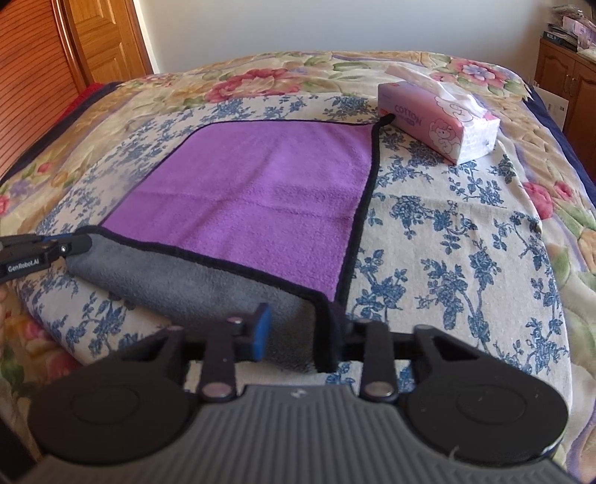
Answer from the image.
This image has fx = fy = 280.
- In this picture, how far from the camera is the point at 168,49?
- ~1419 millimeters
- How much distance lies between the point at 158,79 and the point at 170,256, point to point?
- ~959 millimeters
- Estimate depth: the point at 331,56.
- ~679 millimeters
